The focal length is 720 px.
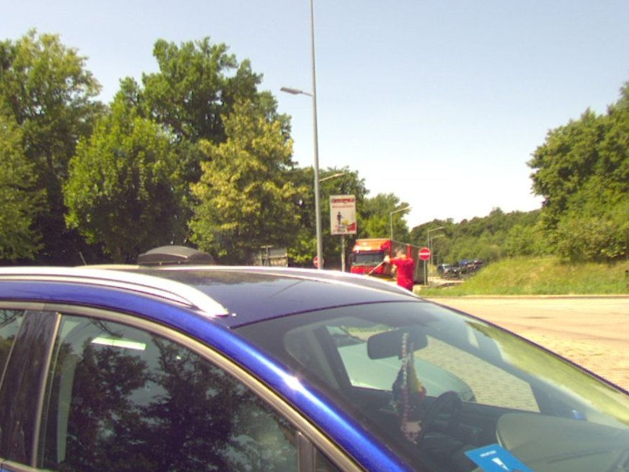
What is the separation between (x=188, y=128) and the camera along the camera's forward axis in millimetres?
71959

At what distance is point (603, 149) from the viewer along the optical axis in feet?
158

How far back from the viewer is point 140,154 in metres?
34.8

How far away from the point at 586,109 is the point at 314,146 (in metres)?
30.4

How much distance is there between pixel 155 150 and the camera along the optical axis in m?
35.4

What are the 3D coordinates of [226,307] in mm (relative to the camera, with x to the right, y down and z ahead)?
(-320, 247, 2548)

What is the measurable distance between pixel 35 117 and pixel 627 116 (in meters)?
39.7

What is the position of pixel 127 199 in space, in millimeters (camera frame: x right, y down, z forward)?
(-8948, -1689, 33630)

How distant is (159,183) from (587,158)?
1130 inches

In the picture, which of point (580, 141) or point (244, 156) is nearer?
point (244, 156)

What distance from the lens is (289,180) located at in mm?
24891

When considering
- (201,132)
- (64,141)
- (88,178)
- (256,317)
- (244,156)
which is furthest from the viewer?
(201,132)

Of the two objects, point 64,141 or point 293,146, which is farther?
point 64,141

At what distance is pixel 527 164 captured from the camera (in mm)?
53229

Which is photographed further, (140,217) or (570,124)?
(570,124)

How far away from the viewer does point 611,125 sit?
167 ft

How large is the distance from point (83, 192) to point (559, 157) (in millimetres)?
31622

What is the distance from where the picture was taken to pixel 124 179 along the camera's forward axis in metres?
33.8

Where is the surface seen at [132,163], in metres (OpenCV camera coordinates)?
(-8.91, -3.42, 34.36)

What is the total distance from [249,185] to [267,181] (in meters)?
1.22

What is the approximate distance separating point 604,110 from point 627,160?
19.0 feet

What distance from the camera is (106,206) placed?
3358 cm

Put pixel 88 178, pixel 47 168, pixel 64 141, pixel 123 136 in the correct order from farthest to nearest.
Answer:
pixel 47 168 > pixel 64 141 > pixel 123 136 > pixel 88 178
